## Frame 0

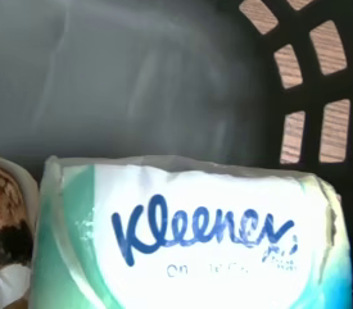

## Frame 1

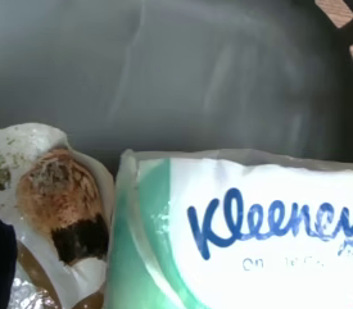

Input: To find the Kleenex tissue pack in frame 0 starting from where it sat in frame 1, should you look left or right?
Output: left
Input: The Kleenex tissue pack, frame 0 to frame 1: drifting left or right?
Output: right
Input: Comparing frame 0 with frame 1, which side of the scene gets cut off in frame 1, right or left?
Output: right
